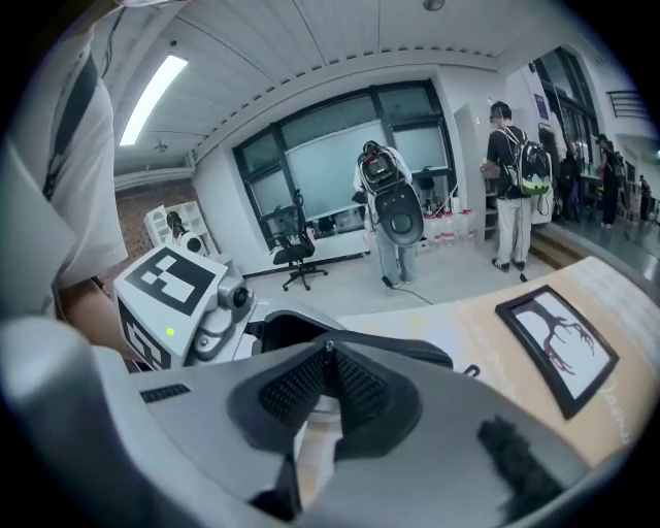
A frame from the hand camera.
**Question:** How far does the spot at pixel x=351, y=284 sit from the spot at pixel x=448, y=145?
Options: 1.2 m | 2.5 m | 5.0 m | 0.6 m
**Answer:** 2.5 m

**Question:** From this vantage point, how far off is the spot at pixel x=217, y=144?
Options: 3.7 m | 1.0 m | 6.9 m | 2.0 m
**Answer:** 2.0 m

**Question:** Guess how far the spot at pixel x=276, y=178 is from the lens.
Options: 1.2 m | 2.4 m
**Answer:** 2.4 m

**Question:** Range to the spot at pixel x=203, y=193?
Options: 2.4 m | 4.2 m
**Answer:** 2.4 m

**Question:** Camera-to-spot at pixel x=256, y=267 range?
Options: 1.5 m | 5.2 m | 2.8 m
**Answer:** 2.8 m

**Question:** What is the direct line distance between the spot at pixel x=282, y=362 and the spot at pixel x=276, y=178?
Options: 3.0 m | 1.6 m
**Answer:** 3.0 m

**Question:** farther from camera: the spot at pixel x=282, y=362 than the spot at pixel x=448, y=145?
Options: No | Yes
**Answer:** No

